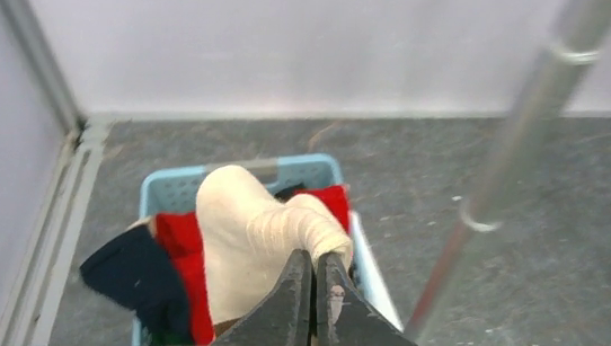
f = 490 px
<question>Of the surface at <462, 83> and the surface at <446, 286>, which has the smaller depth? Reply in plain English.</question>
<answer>For the surface at <462, 83> versus the surface at <446, 286>, closer to the camera is the surface at <446, 286>.</answer>
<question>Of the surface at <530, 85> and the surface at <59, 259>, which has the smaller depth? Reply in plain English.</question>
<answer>For the surface at <530, 85> versus the surface at <59, 259>, closer to the camera is the surface at <530, 85>.</answer>
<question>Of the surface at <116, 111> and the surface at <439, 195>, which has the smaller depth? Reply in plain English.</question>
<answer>For the surface at <116, 111> versus the surface at <439, 195>, closer to the camera is the surface at <439, 195>.</answer>
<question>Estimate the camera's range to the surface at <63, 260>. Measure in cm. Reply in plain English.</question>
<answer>The distance from the camera to the surface at <63, 260> is 55.8 cm.</answer>
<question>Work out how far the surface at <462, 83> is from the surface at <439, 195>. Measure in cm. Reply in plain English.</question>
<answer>The estimated distance from the surface at <439, 195> to the surface at <462, 83> is 19.1 cm.</answer>
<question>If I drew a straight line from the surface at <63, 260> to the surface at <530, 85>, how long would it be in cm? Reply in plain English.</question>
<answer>The segment joining the surface at <63, 260> and the surface at <530, 85> has a length of 52.7 cm.</answer>
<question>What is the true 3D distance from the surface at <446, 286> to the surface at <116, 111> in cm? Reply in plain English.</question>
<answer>The surface at <446, 286> and the surface at <116, 111> are 56.9 cm apart.</answer>
